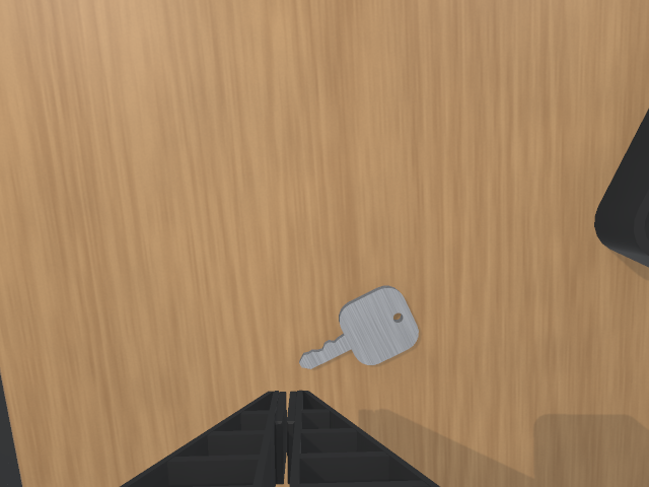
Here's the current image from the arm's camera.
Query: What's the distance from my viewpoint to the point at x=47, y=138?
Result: 0.143 meters
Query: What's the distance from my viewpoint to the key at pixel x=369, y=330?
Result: 0.157 meters
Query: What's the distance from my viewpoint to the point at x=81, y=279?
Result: 0.151 meters
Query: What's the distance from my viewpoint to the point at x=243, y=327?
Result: 0.157 meters
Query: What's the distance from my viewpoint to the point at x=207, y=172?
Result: 0.148 meters
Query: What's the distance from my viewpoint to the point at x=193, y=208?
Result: 0.149 meters
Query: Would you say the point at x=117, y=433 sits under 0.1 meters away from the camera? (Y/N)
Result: N
